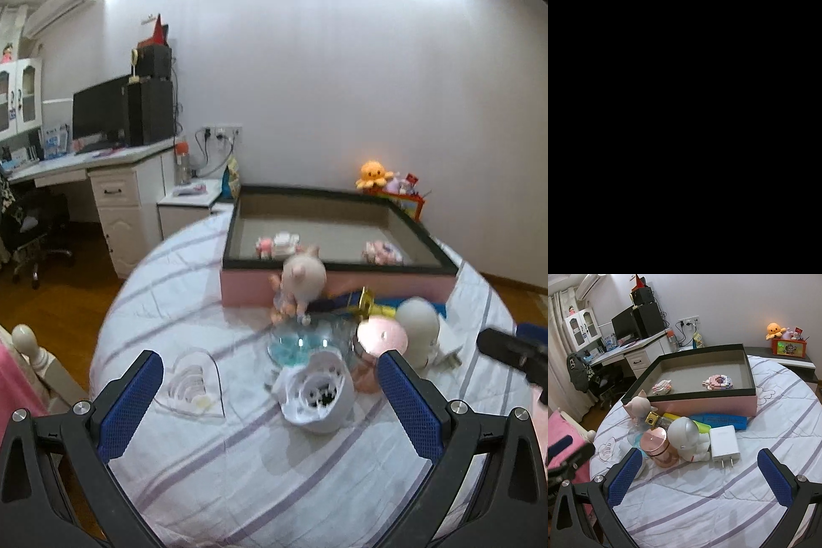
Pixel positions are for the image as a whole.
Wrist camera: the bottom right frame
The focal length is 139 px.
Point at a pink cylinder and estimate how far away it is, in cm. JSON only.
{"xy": [657, 445], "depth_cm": 17.4}
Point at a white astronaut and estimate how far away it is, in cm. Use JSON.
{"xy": [687, 436], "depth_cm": 16.7}
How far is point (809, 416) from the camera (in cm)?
19.2
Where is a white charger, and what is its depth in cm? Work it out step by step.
Position in the image: (724, 444)
Edge pixels: (711, 449), (737, 444)
Size in the image = √((737 - 711)² + (449 - 444)²) = 26 px
True size ≈ 3.7 cm
Distance from the camera = focal length × true size / size in the image = 139 × 3.7 / 26 = 19.8 cm
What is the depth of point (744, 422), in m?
0.213
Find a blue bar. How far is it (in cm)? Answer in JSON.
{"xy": [719, 420], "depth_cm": 22.7}
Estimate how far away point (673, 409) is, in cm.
26.0
